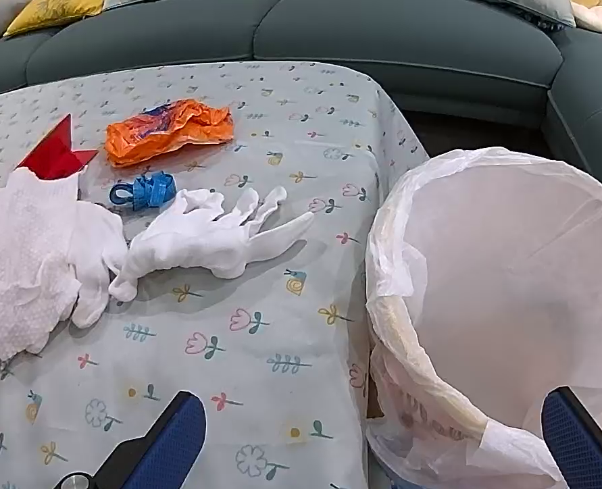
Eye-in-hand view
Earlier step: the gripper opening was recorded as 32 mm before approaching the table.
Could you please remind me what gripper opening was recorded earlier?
The recorded gripper opening was 32 mm.
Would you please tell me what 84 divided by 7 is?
It is 12
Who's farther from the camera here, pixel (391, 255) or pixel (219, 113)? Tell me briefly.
The farther one is pixel (219, 113).
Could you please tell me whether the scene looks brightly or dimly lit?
Fairly brightly and evenly lit
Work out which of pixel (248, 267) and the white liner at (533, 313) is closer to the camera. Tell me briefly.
pixel (248, 267)
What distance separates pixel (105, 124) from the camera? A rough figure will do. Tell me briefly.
Maybe 17 inches.
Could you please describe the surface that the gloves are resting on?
They are on a table covered with a pale cloth printed with small flowers, leaves and snails.
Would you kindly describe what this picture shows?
A gripper is positioned near a table holding white gloves, a white cloth, and orange, blue and red items, with a lined bin to the right and a sofa behind.
